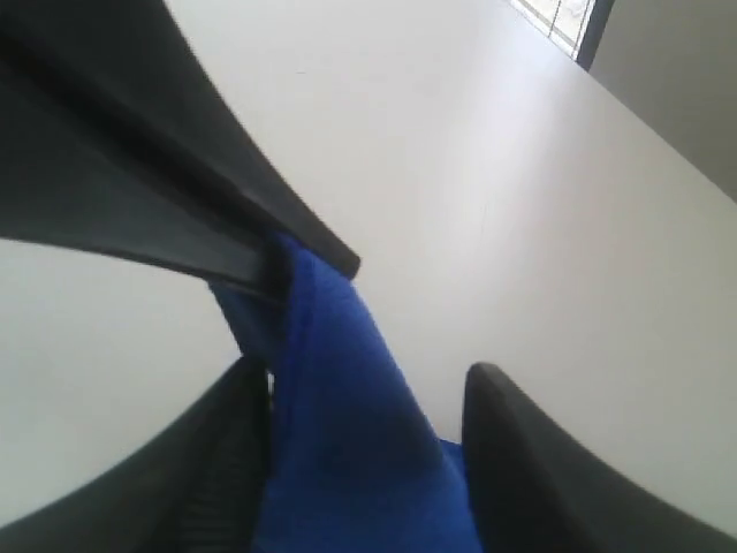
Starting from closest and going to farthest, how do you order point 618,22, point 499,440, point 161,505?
point 161,505 < point 499,440 < point 618,22

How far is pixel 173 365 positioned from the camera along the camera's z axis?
37.7cm

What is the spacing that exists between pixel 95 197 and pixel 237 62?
1.927ft

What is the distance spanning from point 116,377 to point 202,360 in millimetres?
54

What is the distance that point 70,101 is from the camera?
0.073m

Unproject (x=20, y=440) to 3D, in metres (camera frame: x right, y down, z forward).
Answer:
(-0.207, 0.111, 0.341)

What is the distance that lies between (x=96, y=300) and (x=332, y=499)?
34.6cm

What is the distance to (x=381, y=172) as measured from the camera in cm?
50.9

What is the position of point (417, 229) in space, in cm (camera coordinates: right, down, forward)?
(4.1, -2.0, 46.3)

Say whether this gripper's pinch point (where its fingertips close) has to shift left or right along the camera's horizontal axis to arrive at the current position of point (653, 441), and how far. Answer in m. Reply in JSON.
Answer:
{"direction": "right", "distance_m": 0.176}

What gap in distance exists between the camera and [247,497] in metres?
0.092

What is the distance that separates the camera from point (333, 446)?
11.7 centimetres

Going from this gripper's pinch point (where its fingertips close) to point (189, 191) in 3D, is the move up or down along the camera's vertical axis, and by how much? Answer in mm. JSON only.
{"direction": "up", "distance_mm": 42}

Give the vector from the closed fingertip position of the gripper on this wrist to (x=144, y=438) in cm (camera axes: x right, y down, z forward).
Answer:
(-13.3, 7.9, 22.4)

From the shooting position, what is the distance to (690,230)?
1.538 ft

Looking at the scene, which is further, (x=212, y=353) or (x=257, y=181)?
(x=212, y=353)

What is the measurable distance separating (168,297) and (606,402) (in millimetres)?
308

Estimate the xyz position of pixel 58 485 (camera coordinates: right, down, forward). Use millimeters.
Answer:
(-175, 131, 325)

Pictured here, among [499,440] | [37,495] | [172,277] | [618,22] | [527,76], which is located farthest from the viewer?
[618,22]

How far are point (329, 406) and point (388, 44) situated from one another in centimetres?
60.4

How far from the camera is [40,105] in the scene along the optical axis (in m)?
0.071

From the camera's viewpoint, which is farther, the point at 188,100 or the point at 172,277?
the point at 172,277

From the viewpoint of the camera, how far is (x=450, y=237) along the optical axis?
0.458 m

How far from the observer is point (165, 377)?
1.219 ft

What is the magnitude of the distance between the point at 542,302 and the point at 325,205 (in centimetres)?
19.2

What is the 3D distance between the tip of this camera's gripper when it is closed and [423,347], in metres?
0.275
